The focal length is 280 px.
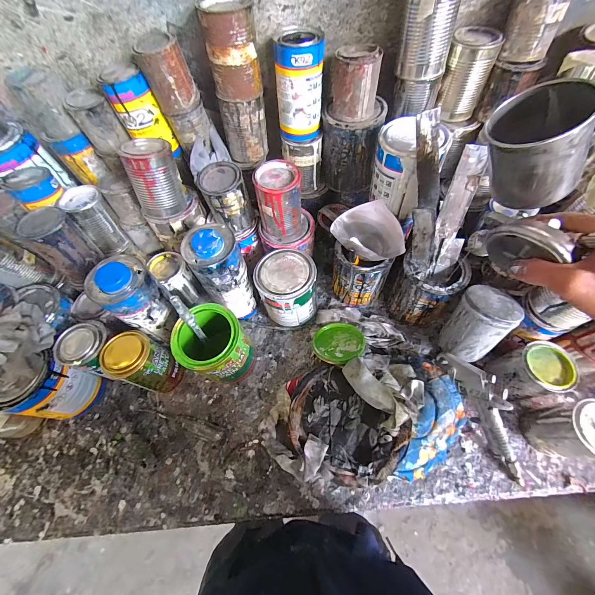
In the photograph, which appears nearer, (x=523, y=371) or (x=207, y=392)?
(x=523, y=371)

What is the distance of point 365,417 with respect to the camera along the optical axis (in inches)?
17.06

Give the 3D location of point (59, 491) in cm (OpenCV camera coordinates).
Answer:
(-38.7, 31.5, 45.0)

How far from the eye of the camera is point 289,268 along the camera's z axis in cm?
47.3

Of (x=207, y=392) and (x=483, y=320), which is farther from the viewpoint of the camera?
(x=207, y=392)

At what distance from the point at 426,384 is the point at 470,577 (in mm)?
1245

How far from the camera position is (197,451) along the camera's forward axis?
46.5 centimetres

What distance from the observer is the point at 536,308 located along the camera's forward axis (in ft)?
1.331

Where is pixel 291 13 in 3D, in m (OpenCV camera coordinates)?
(-0.008, -0.419, 0.408)

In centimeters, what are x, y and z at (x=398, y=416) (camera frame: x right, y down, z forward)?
(14.2, 16.6, 38.7)

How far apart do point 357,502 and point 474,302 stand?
1.148 ft

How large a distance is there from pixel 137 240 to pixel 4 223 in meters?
0.207

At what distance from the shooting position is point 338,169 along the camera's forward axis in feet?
1.690

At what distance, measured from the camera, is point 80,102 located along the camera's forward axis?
464 mm

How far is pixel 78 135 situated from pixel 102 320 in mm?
327

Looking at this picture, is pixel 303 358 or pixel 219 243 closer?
pixel 219 243

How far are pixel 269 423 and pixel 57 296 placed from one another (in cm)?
42.9

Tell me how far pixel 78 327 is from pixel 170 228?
218mm

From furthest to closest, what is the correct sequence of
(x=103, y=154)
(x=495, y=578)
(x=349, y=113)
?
(x=495, y=578) > (x=103, y=154) > (x=349, y=113)

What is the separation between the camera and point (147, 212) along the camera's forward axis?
466 mm

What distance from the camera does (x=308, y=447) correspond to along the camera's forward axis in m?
0.433

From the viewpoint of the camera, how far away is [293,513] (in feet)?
1.387

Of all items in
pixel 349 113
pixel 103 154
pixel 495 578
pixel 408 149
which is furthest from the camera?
pixel 495 578
